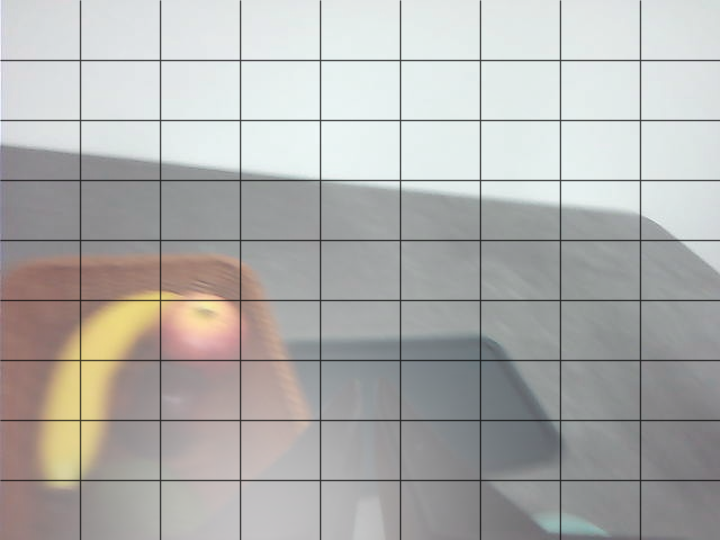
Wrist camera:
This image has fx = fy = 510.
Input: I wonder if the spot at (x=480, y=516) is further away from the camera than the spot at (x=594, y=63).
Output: no
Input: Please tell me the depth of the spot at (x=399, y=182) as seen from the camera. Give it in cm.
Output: 85.8
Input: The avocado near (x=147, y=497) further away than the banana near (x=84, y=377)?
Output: no
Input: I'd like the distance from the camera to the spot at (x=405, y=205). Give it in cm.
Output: 82.5
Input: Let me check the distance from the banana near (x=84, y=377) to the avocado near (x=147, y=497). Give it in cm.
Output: 10.7
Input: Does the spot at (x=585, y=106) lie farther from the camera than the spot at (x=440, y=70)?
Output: yes
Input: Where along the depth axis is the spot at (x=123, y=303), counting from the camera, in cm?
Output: 41.2
